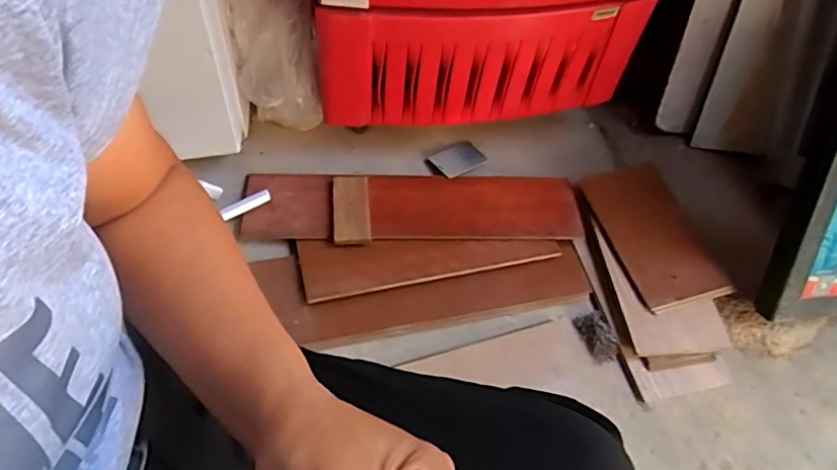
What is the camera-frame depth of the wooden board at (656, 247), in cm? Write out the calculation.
Edges: (608, 170), (693, 299)
Real size across the line of sight ≈ 28.6 cm
Size in the image = √((693 - 608)² + (299 - 170)²) = 154 px
Focal length ≈ 580 px
Distance from the camera = focal length · real size / size in the image = 580 · 28.6 / 154 = 107.7 cm
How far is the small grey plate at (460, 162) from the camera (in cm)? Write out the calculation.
Edges: (426, 160), (487, 158)
Real size across the line of sight ≈ 12.1 cm
Size in the image = √((487 - 426)² + (160 - 158)²) = 61 px
Distance from the camera = focal length · real size / size in the image = 580 · 12.1 / 61 = 115.0 cm
